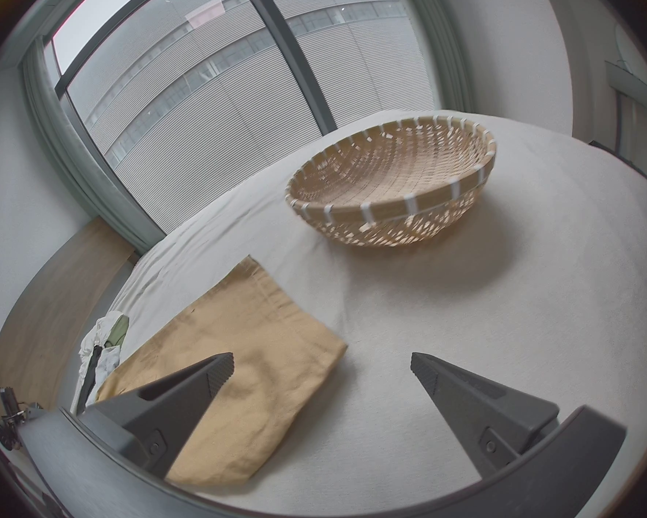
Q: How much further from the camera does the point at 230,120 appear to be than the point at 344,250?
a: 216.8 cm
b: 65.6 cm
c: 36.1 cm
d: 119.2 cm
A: b
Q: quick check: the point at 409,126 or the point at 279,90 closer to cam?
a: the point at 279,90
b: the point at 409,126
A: b
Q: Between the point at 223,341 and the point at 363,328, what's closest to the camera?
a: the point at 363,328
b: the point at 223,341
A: a
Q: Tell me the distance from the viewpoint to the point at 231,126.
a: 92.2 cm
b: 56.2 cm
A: a
